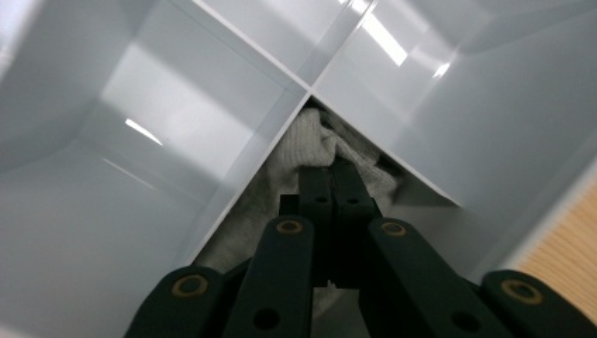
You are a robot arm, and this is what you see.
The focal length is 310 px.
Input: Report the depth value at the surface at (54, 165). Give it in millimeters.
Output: 109mm
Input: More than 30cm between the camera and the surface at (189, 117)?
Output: No
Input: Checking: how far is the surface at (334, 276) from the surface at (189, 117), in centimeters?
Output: 8.7cm
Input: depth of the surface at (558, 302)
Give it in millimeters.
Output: 50mm
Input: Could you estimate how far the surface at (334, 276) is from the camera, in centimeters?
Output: 8.1cm
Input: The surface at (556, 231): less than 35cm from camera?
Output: Yes
